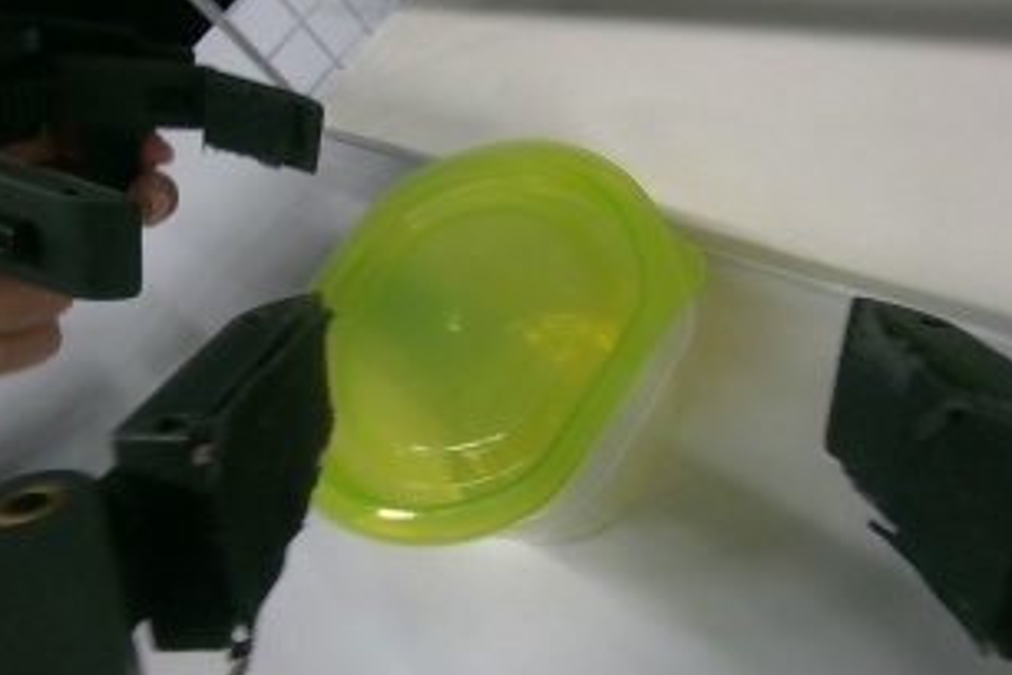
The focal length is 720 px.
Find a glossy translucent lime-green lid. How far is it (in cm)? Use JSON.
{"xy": [510, 276], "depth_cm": 17.2}
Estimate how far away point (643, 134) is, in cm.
23.8
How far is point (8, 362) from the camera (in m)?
0.22
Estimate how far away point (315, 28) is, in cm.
43.4
